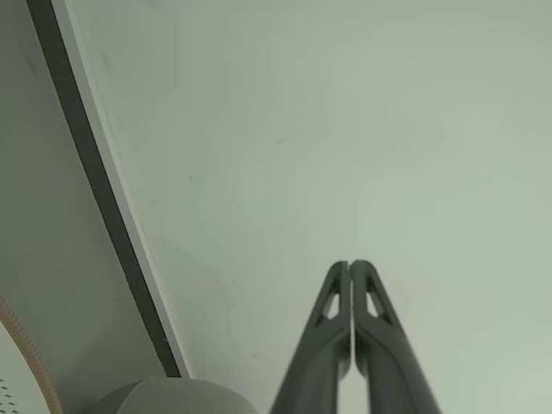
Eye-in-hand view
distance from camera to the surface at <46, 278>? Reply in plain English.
The surface at <46, 278> appears at a camera distance of 65.3 cm.
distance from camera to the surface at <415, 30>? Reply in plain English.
The surface at <415, 30> appears at a camera distance of 52.1 cm.
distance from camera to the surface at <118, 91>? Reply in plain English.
The surface at <118, 91> appears at a camera distance of 66.4 cm.
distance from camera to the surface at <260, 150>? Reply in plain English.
The surface at <260, 150> appears at a camera distance of 65.8 cm.
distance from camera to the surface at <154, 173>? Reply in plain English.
The surface at <154, 173> appears at a camera distance of 72.4 cm.
